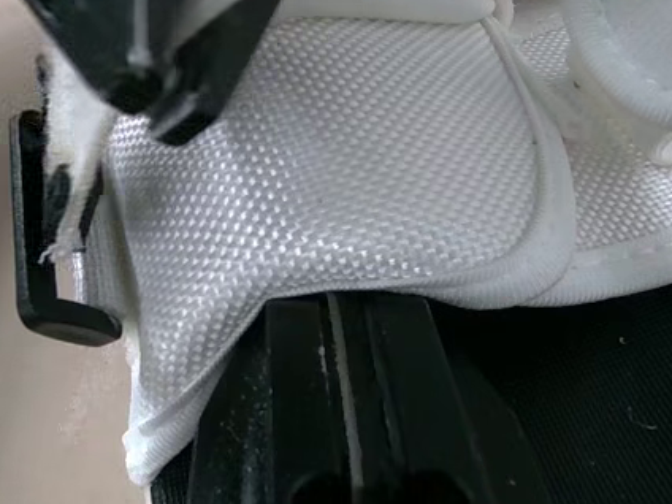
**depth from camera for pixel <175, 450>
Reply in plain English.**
The depth is 8.0 centimetres.

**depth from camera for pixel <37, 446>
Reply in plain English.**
The depth is 11.0 centimetres.

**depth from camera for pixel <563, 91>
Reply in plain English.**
The depth is 10.3 centimetres.

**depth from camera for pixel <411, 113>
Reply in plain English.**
The depth is 8.3 centimetres.

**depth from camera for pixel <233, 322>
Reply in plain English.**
The depth is 7.2 centimetres.

